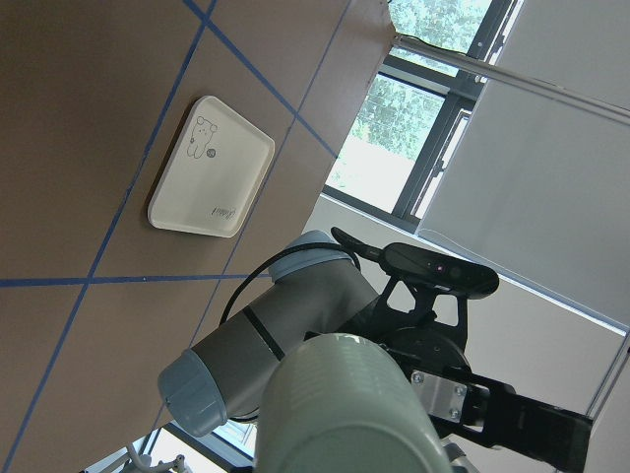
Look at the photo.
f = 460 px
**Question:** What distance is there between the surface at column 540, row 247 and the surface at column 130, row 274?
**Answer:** 2.06m.

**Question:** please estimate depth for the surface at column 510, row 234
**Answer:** 2.29m.

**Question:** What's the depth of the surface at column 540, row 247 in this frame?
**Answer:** 2.24m.

